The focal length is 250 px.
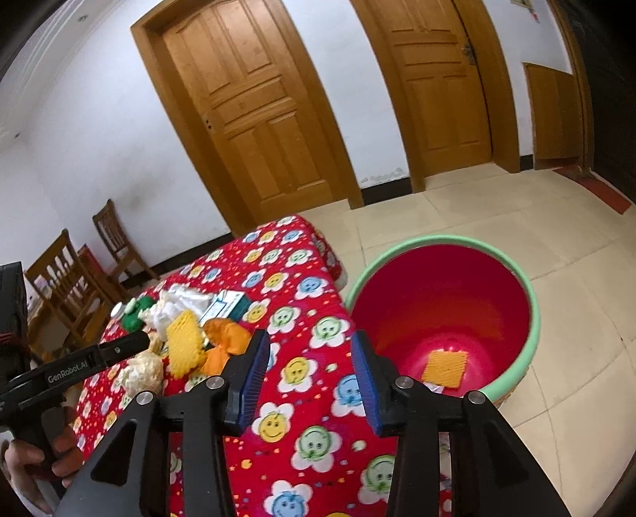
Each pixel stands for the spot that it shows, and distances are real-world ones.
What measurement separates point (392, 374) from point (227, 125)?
6.038 ft

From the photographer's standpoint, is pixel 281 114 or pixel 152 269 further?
pixel 152 269

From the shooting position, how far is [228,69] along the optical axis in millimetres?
1162

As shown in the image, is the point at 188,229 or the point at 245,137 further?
the point at 188,229

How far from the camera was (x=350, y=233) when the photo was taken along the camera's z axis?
4.644 feet

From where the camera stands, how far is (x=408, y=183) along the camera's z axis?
147.0cm

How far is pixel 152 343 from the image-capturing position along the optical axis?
0.964ft

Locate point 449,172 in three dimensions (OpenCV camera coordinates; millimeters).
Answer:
(1057, -769, 1577)

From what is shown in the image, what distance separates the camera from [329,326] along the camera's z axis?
0.771 ft

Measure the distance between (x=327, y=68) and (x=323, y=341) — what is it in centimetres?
145.1

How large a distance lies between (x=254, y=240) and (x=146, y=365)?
29.9 centimetres

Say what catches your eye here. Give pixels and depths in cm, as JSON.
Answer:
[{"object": "yellow wrapper", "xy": [444, 368], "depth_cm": 37.9}, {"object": "red bin", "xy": [437, 286], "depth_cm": 34.8}]

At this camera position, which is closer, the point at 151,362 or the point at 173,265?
the point at 151,362

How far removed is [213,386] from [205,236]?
1948 mm

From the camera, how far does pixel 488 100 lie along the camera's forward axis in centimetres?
114.5

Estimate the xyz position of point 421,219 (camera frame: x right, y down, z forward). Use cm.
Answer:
(61.3, -29.7, 127.5)

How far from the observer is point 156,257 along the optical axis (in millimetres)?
1943

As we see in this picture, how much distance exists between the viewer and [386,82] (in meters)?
1.060
